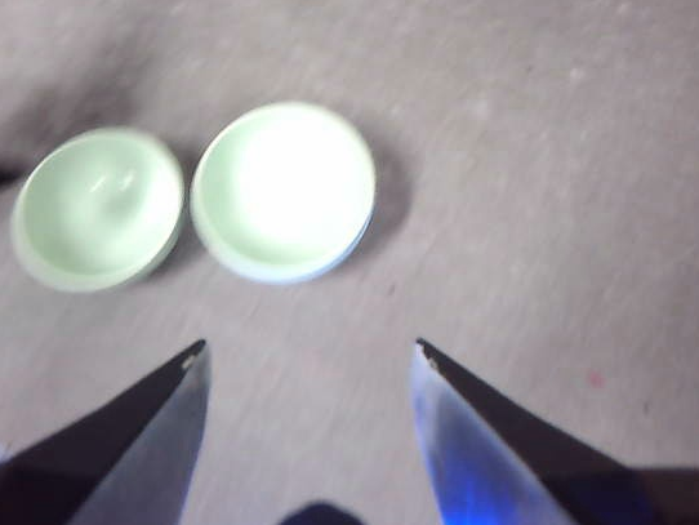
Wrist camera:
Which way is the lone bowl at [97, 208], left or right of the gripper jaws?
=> left
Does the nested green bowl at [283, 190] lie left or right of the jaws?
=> left
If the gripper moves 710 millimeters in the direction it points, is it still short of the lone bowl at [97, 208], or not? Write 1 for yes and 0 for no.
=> 0
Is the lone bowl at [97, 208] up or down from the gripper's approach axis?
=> down
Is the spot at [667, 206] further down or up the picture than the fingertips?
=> up
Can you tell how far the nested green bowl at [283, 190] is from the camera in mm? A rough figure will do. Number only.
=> 501
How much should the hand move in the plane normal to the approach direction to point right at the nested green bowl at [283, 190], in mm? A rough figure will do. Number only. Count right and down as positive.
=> (-24, 67)
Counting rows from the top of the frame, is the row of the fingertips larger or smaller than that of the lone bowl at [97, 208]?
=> larger
